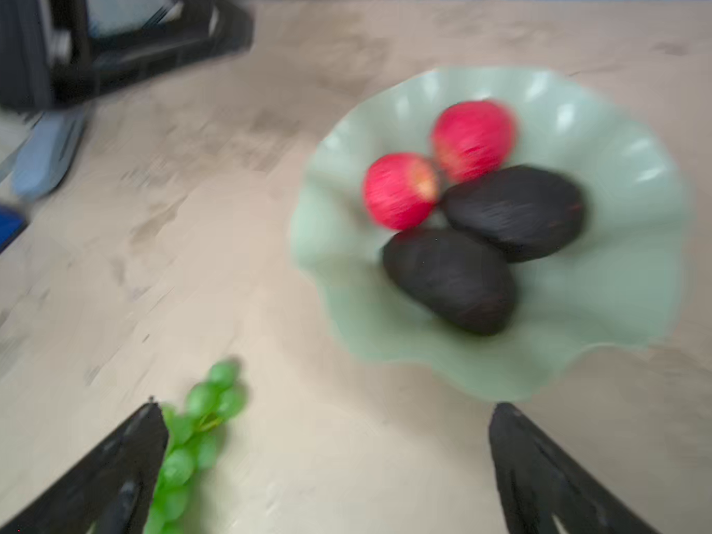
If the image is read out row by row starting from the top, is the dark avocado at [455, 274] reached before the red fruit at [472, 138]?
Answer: no
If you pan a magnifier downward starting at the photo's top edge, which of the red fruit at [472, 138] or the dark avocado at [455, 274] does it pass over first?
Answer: the red fruit
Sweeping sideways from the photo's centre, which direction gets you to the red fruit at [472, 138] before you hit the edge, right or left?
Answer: right
